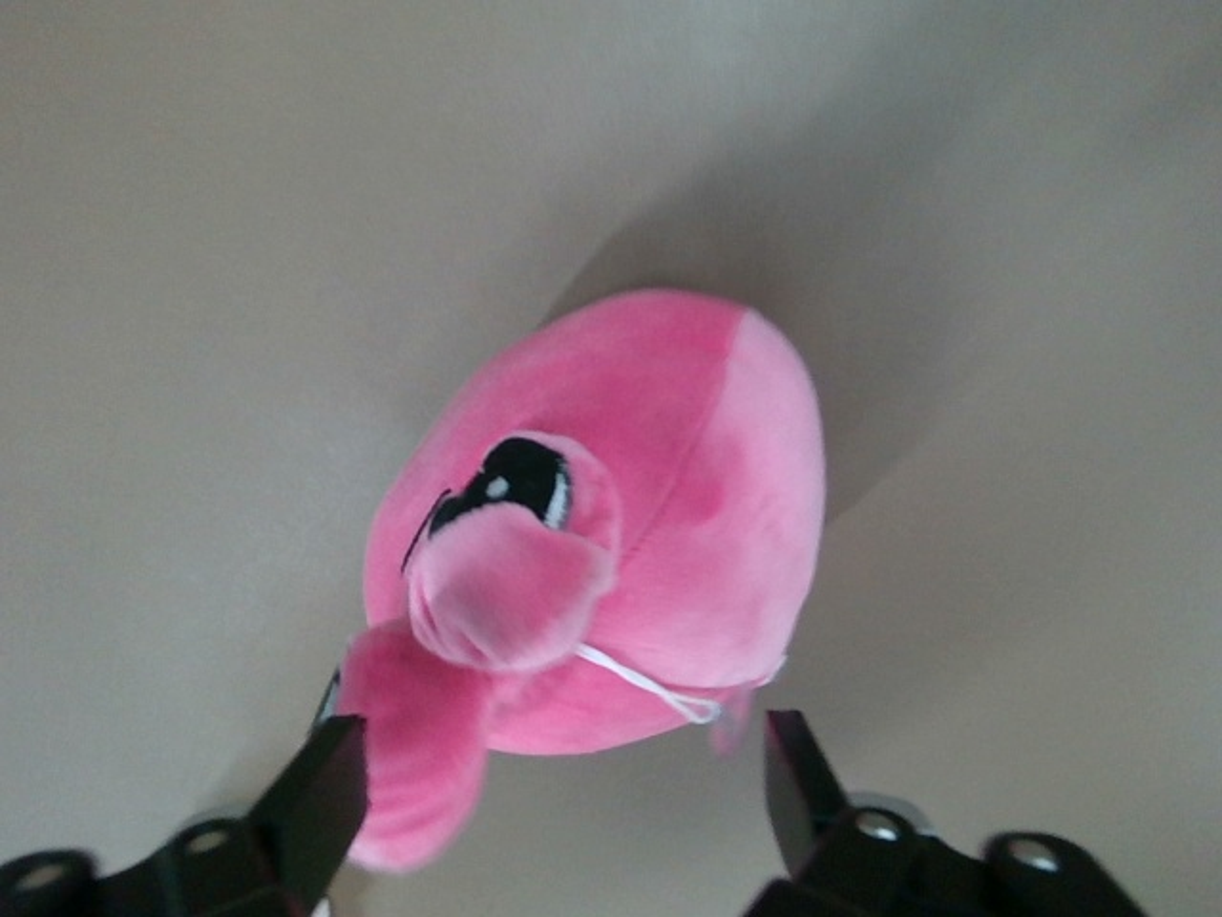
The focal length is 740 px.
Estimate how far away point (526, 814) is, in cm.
44.3
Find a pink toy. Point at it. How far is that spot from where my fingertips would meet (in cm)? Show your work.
Where the fingertips would meet: pixel (567, 730), depth ≈ 16.4 cm
Pink toy: pixel (629, 516), depth ≈ 19.0 cm
Forward = object depth - fingertip depth = 19.0 - 16.4 = 2.6 cm
Right of the fingertips ≈ 1.4 cm
Down from the fingertips ≈ -4.6 cm
Total distance = sqrt(forward^2 + right^2 + down^2) = sqrt(2.6^2 + 1.4^2 + (-4.6)^2) = 5.5 cm
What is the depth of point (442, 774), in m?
0.175
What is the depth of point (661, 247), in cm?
29.3
